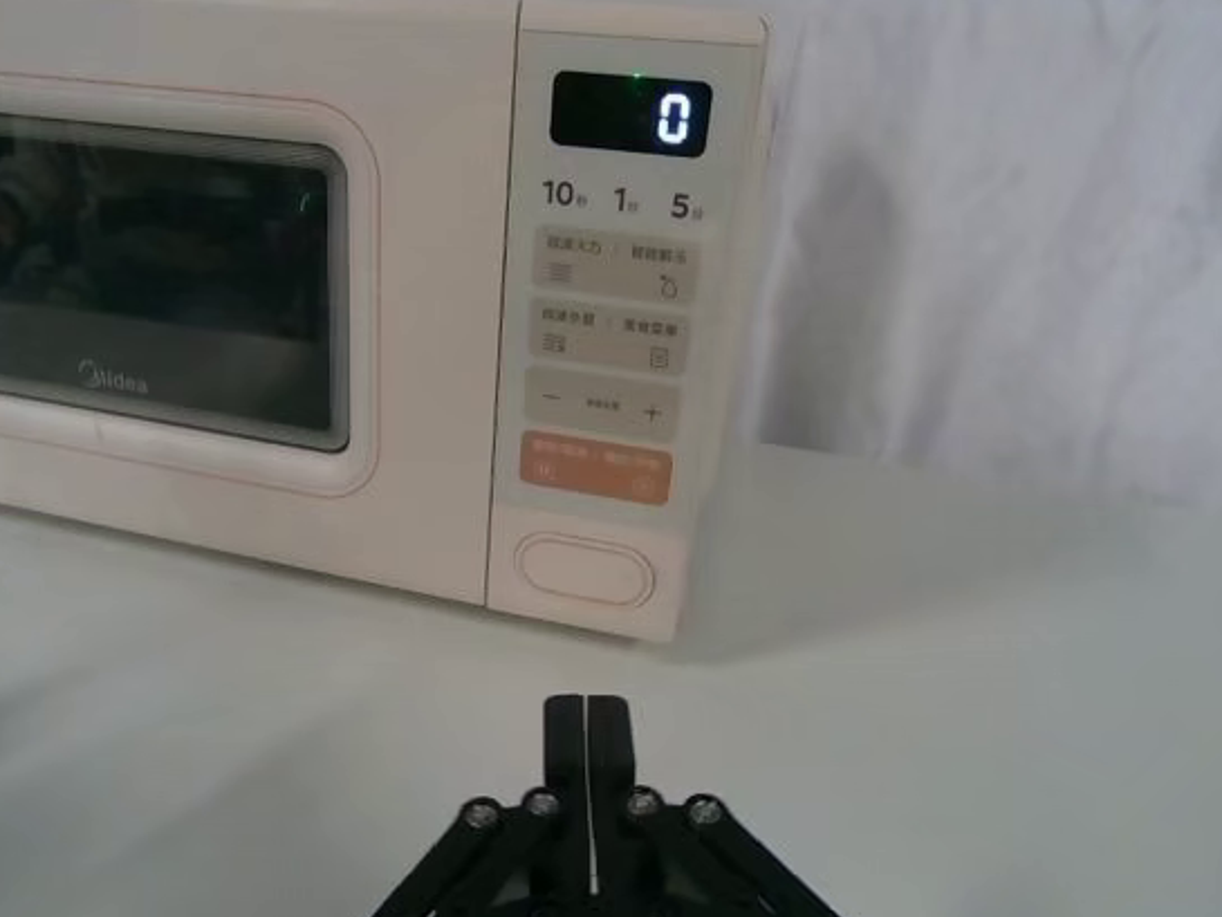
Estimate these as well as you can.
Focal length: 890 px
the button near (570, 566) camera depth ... 14 in
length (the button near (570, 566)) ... 2 in
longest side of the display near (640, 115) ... 2 in
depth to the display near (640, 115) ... 11 in
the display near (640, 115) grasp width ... 1 in
